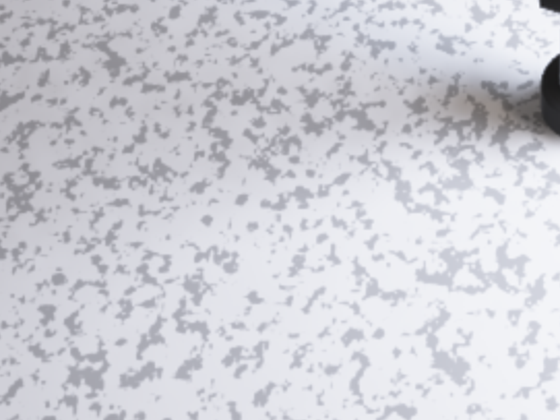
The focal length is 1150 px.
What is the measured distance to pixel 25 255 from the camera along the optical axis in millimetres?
873

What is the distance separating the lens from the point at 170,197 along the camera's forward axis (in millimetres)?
875

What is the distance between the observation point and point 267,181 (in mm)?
865

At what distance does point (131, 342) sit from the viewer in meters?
0.816
